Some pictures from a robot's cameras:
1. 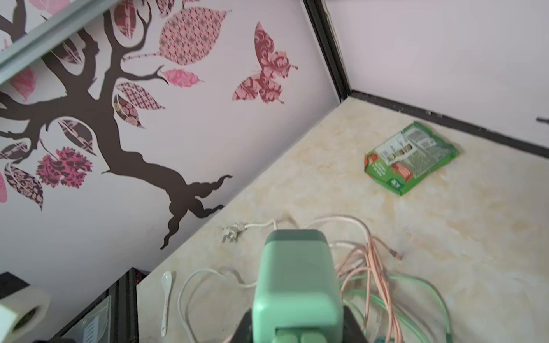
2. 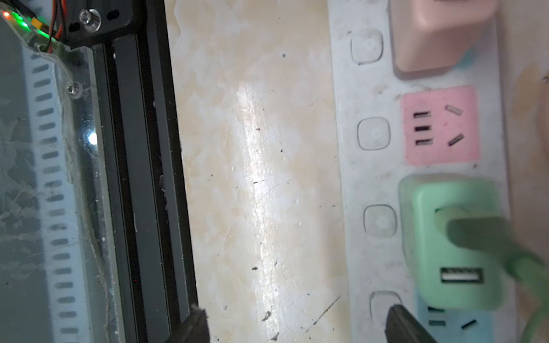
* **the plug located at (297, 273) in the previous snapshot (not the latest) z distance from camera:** 8 cm.
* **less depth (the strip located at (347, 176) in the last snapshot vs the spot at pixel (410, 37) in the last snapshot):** The spot at pixel (410, 37) in the last snapshot.
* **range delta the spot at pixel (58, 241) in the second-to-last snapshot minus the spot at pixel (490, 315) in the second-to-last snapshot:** 33 cm.
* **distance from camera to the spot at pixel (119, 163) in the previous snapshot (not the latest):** 60 cm.
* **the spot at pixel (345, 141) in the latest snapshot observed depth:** 13 cm.
